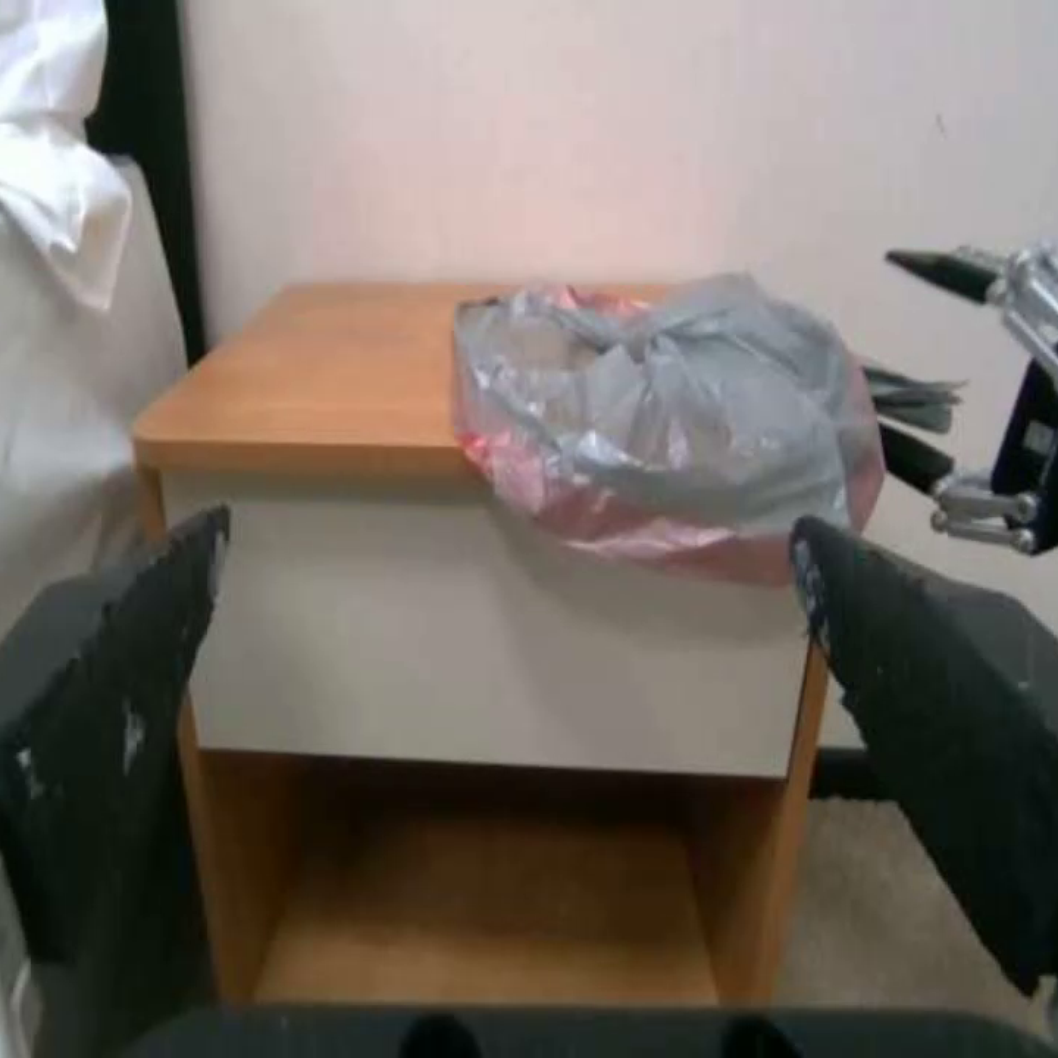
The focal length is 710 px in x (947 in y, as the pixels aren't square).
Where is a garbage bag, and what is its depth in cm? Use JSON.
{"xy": [667, 435], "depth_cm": 30.3}
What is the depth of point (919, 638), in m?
0.09
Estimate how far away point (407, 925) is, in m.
0.60
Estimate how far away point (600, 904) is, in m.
0.61
